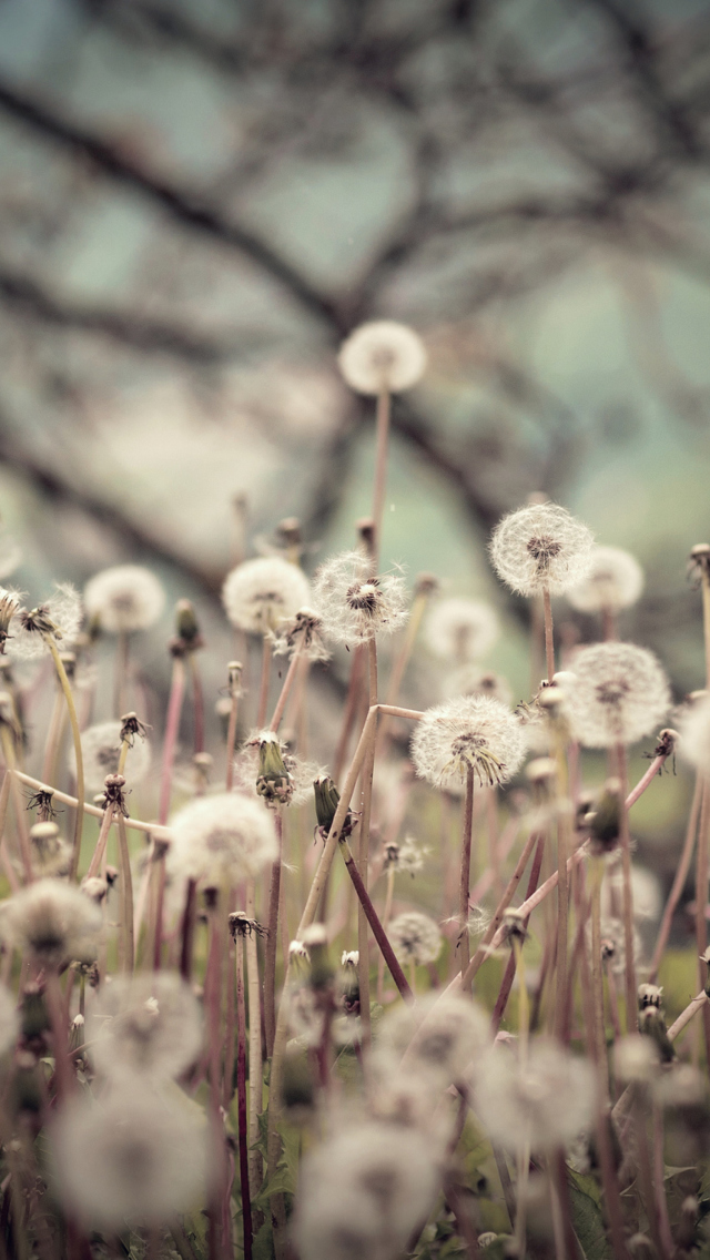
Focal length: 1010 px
(1) How much jaw opening does the pink-tinged stem seen at <271, 943> require, in millimeters?
Solution: 4 mm
(2) What's the camera depth reading for the white dandelion puff seen at <130, 1157>, in millimeters?
Solution: 257 mm
(3) How much jaw opening does the white dandelion puff seen at <130, 1157> require, in millimeters?
Solution: 40 mm
(4) How far does the pink-tinged stem seen at <271, 943> sit from the white dandelion puff seen at <130, 1157>, in millimeters?
Solution: 144 mm
